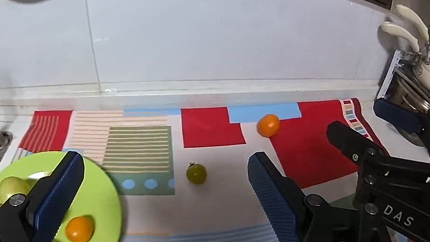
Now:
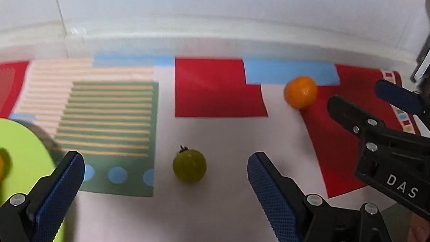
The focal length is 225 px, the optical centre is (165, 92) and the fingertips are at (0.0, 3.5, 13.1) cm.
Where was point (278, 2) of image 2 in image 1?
[251, 65]
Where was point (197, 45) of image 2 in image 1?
[196, 100]
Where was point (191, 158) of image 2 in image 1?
[197, 169]
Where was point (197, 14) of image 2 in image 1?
[195, 79]
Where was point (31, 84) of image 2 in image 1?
[76, 128]
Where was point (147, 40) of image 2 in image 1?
[161, 97]
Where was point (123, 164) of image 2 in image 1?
[153, 177]
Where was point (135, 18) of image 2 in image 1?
[152, 82]
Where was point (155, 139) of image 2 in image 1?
[172, 161]
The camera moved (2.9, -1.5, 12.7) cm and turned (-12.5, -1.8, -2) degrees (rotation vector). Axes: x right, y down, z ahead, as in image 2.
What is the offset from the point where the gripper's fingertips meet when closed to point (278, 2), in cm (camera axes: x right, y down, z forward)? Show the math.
Match in image 1: (251, 65)
Lens distortion: too large to triangulate
Depth by eye ≈ 24.3 cm
Right of the camera ≈ 14.3 cm
Down from the camera ≈ -11.4 cm
From the fingertips = (right, down, depth) − fingertips = (14.3, -11.4, 24.3) − (0.0, 3.5, 13.1) = (14.3, -14.9, 11.2) cm
Between the fingers? no
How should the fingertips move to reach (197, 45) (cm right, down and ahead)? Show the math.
Match in image 1: (196, 100)
Lens distortion: small
Without the rotation = (196, 100) rotated by (12.5, 1.8, 2) degrees = (204, 52)
Disparity in x = 204 − 197 = 7 px, too small to triangulate
Depth by eye ≈ 27.5 cm
Right of the camera ≈ 4.0 cm
Down from the camera ≈ -5.9 cm
From the fingertips = (right, down, depth) − fingertips = (4.0, -5.9, 27.5) − (0.0, 3.5, 13.1) = (4.0, -9.4, 14.4) cm
Between the fingers? no
